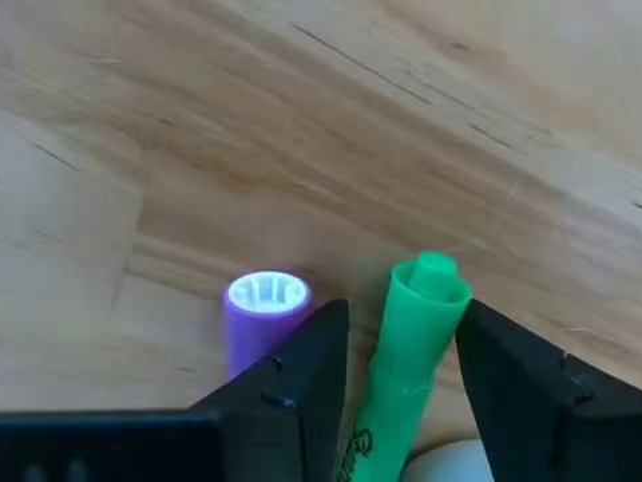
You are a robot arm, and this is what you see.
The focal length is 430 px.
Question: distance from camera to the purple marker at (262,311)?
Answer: 9.6 cm.

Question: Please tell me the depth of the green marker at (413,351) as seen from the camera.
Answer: 9.8 cm.

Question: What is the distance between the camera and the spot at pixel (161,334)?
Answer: 11.0 cm.

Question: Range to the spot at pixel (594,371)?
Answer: 6.5 cm.

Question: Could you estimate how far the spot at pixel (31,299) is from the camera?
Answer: 10.4 cm.

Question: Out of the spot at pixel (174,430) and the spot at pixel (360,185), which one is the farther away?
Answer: The spot at pixel (360,185).

